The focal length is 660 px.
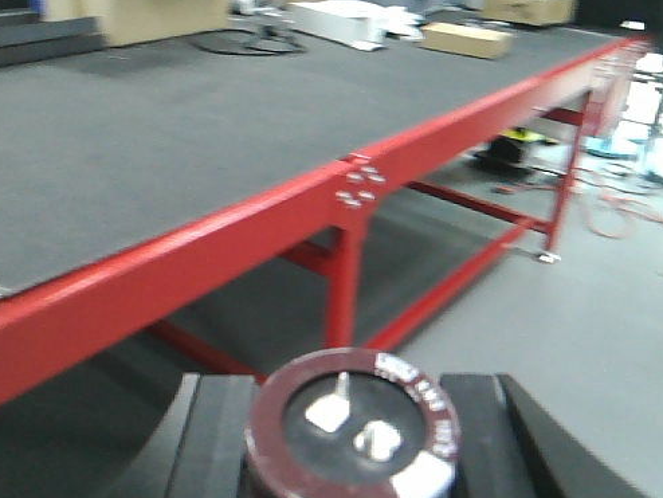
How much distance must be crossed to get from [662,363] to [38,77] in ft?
7.048

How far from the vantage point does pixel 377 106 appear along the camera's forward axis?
118.4 centimetres

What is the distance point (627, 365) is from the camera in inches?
90.96

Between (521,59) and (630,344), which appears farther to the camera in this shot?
(630,344)

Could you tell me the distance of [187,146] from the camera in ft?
3.244

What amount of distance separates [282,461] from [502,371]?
2272 millimetres

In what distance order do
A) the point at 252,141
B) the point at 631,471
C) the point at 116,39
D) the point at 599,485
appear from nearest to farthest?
the point at 599,485 < the point at 252,141 < the point at 116,39 < the point at 631,471

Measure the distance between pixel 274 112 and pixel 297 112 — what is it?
0.039 metres

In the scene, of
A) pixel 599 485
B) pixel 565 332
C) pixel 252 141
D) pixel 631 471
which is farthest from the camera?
pixel 565 332

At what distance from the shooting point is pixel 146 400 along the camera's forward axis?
1909mm

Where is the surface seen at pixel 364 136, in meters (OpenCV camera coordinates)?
(0.053, -0.181, 1.058)

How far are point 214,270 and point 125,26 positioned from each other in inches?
28.12

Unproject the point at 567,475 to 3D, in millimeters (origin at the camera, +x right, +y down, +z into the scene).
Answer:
(31, 29, 86)

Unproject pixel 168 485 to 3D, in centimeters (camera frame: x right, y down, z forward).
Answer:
(-2.2, 3.2, 9.3)

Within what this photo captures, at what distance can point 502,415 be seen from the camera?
0.351ft

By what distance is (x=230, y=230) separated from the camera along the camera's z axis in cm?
81.8

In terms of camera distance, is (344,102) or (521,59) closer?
(344,102)

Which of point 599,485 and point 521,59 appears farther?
point 521,59

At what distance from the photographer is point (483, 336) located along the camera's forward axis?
7.913ft

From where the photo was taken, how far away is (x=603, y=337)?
243.8 cm

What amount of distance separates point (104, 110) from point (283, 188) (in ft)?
1.245

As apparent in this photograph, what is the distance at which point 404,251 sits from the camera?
290.0cm

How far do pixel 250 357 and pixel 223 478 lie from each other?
6.667 feet
